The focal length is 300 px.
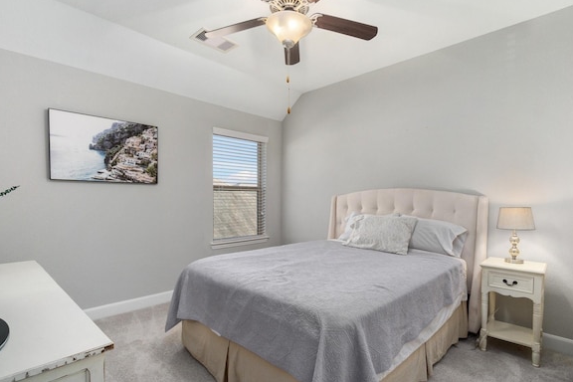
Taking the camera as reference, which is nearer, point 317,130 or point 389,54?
point 389,54

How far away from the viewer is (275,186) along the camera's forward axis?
460cm

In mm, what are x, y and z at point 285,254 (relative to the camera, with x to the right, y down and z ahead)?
(-9, 531, 2578)

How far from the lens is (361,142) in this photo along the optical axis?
3.72 m

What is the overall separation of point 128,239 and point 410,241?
9.23ft

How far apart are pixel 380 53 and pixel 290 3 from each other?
1640 mm

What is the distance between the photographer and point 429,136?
3.15 m

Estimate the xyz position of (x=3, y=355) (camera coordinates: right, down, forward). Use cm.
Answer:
(-75, 43, 83)

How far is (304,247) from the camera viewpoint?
9.70ft

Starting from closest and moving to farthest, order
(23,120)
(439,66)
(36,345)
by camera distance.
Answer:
(36,345) < (23,120) < (439,66)

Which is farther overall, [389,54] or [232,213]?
[232,213]

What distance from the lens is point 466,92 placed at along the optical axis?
2.88 metres

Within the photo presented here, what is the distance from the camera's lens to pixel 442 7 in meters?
2.33

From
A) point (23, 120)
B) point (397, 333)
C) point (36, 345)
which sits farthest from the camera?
point (23, 120)

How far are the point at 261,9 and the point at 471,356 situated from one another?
315cm

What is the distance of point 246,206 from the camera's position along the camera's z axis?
4337mm

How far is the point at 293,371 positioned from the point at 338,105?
327 centimetres

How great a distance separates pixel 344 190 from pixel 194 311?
2.40 meters

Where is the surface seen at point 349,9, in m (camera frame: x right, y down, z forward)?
(0.50, -1.44, 2.35)

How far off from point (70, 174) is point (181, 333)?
1.74 meters

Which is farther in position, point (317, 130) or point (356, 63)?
point (317, 130)

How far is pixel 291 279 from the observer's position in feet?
6.16

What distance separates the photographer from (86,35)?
8.55 feet
